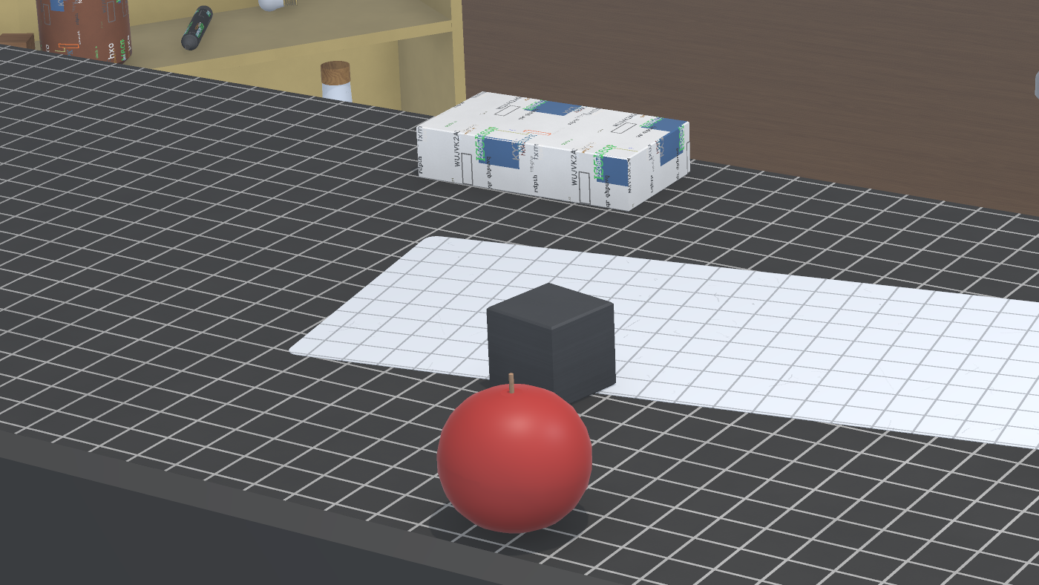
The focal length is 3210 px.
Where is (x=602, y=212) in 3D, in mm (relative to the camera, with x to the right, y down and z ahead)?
(55, -52, 2102)

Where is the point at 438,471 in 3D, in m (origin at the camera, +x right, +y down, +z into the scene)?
(-0.042, 0.092, 1.648)

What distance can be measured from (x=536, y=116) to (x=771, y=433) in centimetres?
47.9

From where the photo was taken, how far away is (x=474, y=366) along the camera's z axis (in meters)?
1.864

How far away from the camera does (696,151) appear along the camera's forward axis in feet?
15.147

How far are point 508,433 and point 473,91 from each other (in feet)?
10.925

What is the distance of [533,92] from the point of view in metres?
4.908

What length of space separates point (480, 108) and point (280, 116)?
0.618 ft

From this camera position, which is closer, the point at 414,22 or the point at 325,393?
the point at 325,393

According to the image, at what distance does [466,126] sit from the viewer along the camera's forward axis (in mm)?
2162

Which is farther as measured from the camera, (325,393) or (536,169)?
(536,169)

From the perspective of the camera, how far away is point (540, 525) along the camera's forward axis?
1.635 metres

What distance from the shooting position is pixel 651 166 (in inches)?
83.41

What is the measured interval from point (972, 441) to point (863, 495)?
0.092m

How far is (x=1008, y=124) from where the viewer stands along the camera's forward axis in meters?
4.679

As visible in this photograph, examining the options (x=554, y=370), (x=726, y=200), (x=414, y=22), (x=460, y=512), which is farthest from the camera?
(x=414, y=22)

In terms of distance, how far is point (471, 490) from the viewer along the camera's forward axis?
1621mm

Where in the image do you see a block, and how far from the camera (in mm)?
[553,341], 1782 mm
